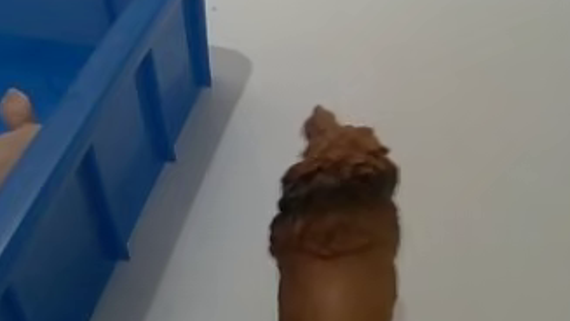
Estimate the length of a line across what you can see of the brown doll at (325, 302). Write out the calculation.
True span ≈ 3.0 cm
Edges: (277, 300), (394, 307)
Span in pixels = √((394 − 277)² + (307 − 300)²) = 117 px
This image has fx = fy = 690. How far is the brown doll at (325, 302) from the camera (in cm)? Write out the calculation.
Distance = focal length × true span / span in pixels = 690 × 3.0 / 117 = 17.7 cm
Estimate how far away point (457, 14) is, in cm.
33.8
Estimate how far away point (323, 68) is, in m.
0.308
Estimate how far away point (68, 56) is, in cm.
30.1
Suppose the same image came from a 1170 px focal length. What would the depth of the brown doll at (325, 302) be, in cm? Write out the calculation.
Distance = focal length × true span / span in pixels = 1170 × 3.0 / 117 = 30.0 cm
